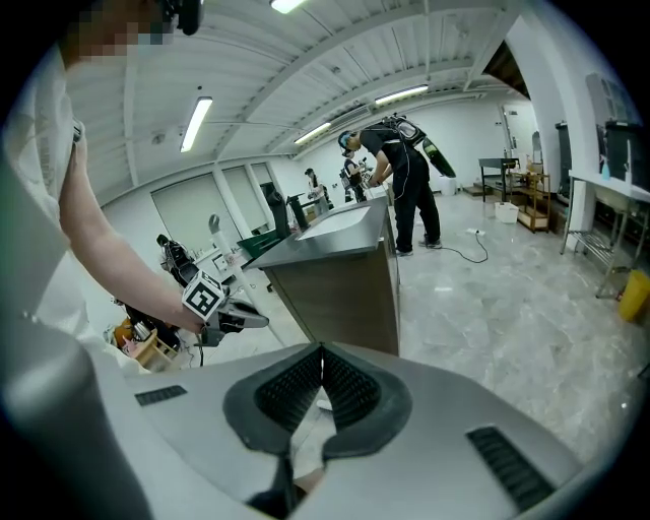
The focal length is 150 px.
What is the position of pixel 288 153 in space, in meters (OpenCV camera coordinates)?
(-1.144, -3.532, 4.197)

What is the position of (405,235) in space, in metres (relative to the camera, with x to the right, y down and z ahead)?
(0.861, -0.316, 1.510)

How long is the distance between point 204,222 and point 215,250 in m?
0.971

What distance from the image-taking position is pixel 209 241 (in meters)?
2.995

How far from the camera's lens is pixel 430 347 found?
27.65 inches

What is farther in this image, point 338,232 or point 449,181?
point 449,181

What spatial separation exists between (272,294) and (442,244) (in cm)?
216.1

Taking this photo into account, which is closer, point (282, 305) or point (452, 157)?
point (282, 305)

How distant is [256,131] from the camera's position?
2.628m

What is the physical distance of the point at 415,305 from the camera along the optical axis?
1001 millimetres

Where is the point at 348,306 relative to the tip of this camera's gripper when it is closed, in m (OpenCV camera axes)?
(0.088, 0.088, 0.401)

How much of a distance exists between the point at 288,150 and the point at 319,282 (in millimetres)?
5305

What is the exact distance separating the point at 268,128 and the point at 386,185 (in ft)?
11.045

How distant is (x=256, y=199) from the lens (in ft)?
12.999

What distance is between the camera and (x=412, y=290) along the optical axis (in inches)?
44.42

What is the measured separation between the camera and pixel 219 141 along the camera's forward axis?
2.356 metres

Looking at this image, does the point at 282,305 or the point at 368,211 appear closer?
the point at 368,211

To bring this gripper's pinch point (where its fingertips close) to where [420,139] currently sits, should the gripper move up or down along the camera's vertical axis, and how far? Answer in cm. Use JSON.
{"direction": "up", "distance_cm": 110.5}

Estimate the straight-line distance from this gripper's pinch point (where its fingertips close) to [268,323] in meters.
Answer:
0.288

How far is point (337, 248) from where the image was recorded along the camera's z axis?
1.196 ft

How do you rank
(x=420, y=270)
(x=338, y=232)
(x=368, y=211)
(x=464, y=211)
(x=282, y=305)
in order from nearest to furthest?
(x=338, y=232) < (x=368, y=211) < (x=420, y=270) < (x=282, y=305) < (x=464, y=211)

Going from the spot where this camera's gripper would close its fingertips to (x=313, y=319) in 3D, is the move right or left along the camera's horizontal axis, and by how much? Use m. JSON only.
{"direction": "left", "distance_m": 0.043}

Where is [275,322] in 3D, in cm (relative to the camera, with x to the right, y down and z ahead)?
(-47.3, 55.7, 138.9)

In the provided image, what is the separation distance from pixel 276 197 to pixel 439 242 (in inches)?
76.04

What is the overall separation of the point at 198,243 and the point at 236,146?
2445 millimetres

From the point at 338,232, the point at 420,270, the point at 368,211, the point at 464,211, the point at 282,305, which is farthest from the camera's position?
the point at 464,211

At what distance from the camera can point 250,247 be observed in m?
3.270
